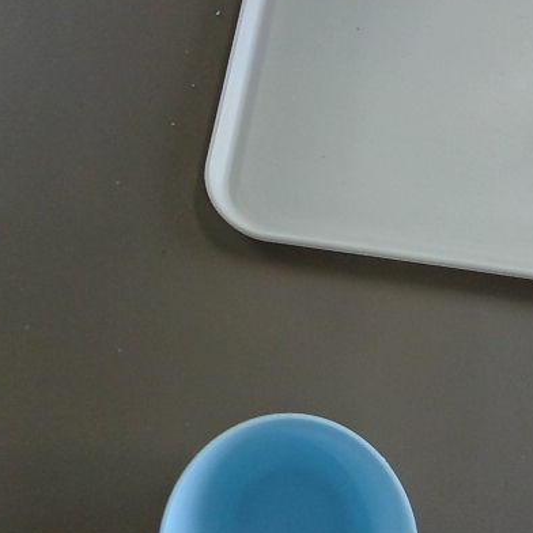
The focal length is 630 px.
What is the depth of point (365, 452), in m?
0.19
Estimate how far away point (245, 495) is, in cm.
25.7
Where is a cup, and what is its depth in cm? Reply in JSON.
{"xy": [287, 494], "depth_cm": 26.1}
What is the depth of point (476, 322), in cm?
29.0
